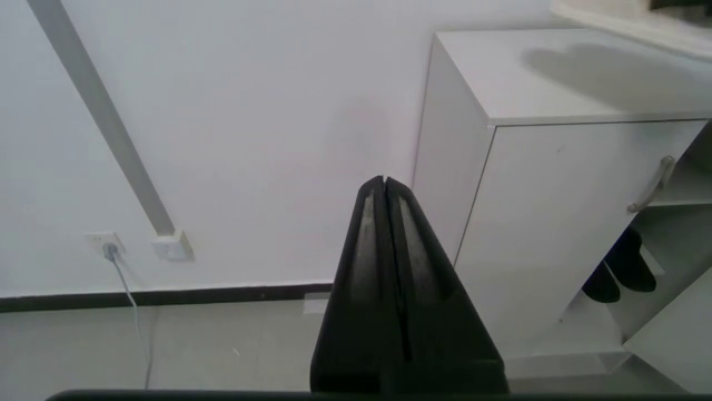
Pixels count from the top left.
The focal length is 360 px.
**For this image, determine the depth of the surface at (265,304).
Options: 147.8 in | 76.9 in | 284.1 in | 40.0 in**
40.0 in

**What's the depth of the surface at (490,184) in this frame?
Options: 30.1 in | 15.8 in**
15.8 in

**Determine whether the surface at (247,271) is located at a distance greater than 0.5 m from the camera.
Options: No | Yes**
Yes

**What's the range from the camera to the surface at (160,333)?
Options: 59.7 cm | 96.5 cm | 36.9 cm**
96.5 cm

